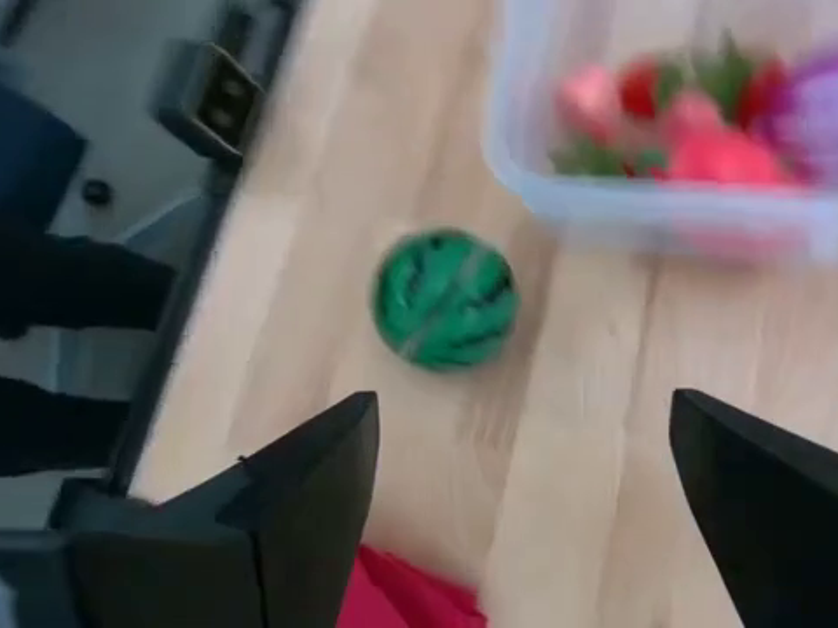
**Not the length, the width: how wide is the green striped ball? (Unit: cm) Number only.**
5.8

**Give me the depth of the green striped ball. (Unit: cm) Number only.**
21.3

